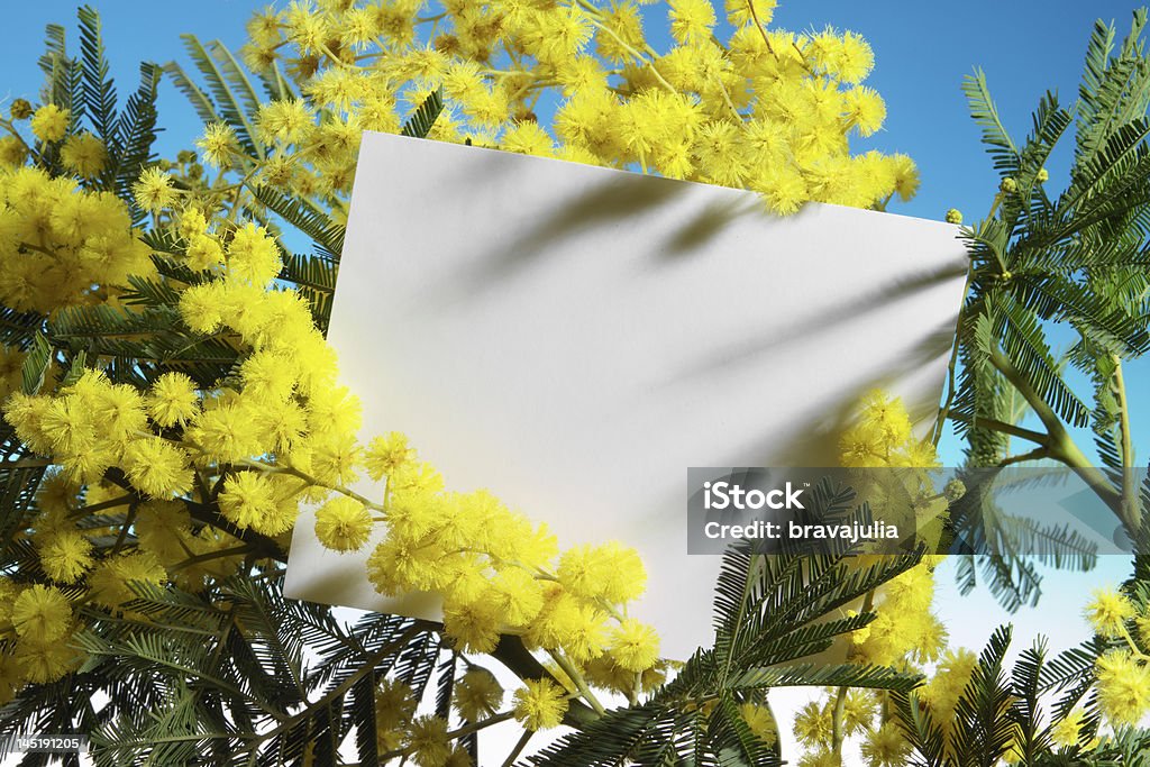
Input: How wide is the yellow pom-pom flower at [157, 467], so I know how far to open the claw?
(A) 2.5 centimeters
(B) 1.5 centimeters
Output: B
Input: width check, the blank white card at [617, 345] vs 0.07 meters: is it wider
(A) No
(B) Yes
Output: B
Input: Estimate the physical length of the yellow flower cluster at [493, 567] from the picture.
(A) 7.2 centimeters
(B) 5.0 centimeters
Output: A
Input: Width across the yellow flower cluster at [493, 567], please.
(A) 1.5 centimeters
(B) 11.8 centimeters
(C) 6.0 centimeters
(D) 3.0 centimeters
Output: D
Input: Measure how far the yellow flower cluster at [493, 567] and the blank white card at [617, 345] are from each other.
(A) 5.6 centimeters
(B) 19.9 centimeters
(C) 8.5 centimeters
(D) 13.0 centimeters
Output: A
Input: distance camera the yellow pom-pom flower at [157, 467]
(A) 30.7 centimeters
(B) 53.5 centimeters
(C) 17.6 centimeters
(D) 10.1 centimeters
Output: A
